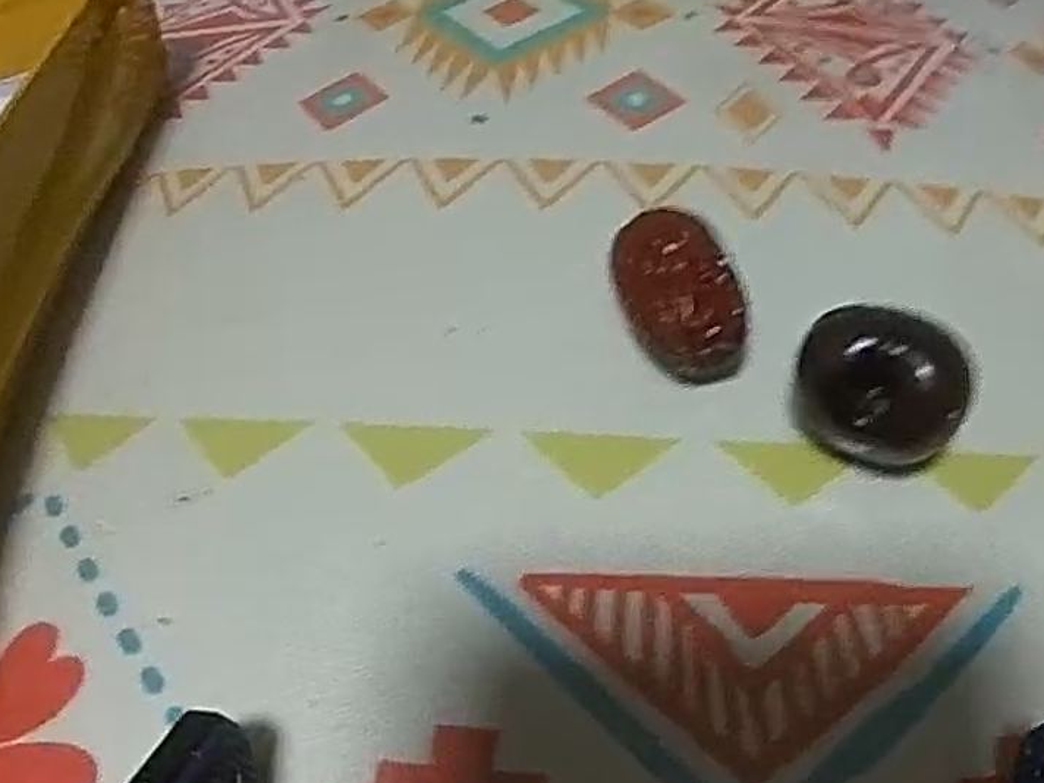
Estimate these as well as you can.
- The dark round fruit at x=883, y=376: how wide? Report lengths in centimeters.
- 3 centimeters
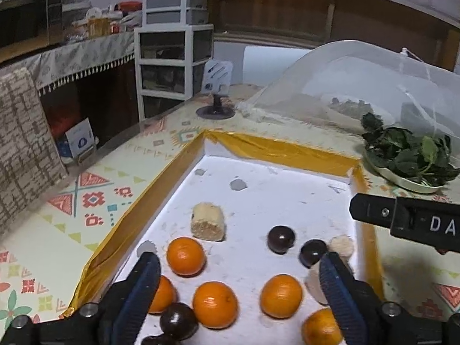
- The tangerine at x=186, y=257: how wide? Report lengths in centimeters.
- 3 centimeters
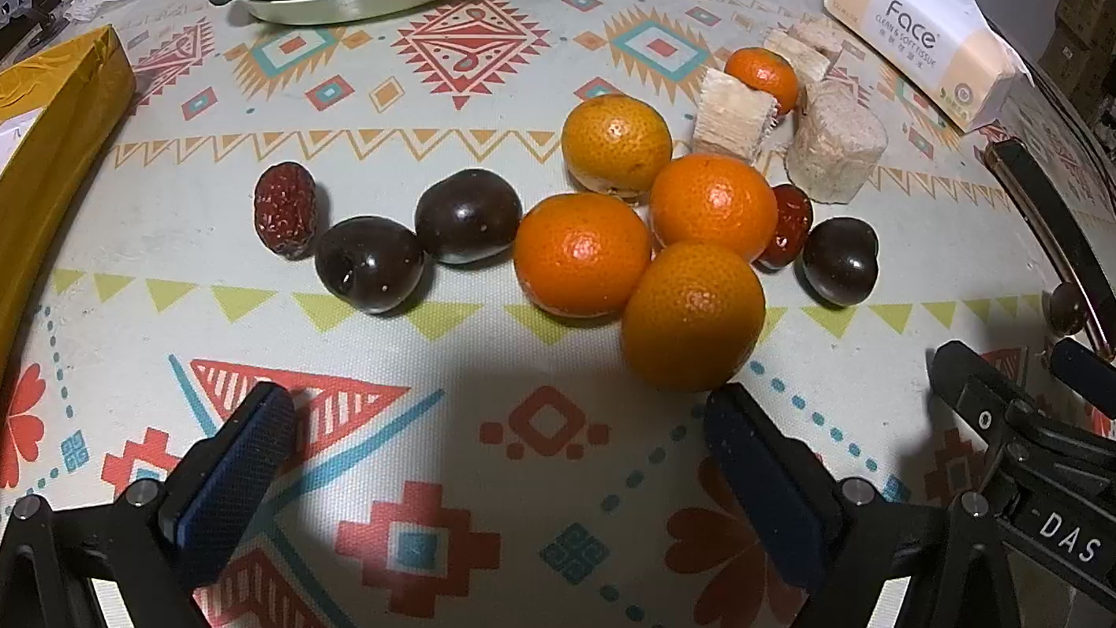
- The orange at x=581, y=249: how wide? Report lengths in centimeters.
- 3 centimeters
